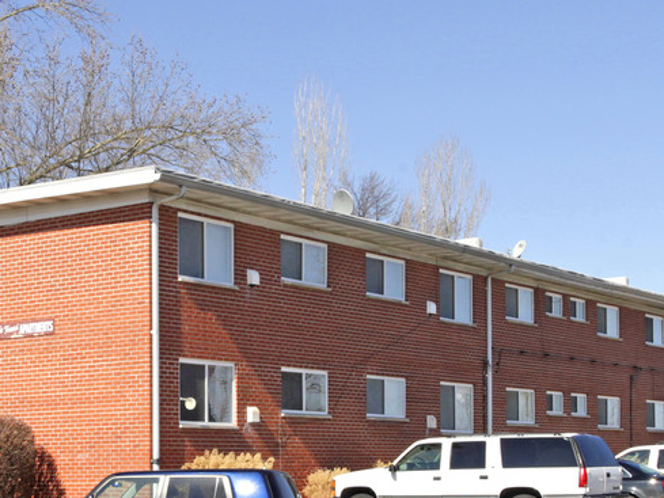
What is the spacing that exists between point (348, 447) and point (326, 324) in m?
2.67

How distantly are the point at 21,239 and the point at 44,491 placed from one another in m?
4.83

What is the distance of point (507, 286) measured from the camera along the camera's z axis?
1415 inches

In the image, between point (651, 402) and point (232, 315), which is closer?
point (232, 315)

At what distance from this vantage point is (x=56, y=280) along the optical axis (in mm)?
25006

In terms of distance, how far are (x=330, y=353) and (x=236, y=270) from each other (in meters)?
3.50

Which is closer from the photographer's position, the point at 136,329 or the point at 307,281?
the point at 136,329

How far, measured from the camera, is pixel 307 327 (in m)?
27.8

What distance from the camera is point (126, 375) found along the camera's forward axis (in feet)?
78.3

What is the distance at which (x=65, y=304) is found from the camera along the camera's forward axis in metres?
24.8

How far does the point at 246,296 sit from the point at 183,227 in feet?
6.91

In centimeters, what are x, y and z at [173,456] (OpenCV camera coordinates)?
(-284, 372, 2393)

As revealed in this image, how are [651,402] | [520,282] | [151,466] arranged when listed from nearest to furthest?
1. [151,466]
2. [520,282]
3. [651,402]

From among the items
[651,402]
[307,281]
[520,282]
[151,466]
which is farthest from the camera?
[651,402]

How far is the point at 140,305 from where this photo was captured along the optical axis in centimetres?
2384

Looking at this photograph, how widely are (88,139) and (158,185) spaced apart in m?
19.8

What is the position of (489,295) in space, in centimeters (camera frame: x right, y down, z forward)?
(400, 119, 3476)

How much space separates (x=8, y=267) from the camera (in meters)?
25.6

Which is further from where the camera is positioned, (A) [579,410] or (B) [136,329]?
(A) [579,410]

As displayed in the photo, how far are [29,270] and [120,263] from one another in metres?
2.25

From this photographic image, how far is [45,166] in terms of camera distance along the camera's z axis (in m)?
42.1

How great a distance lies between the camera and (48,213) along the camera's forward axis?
82.9 ft

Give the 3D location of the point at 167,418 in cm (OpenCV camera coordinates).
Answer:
(-293, 303, 2388)
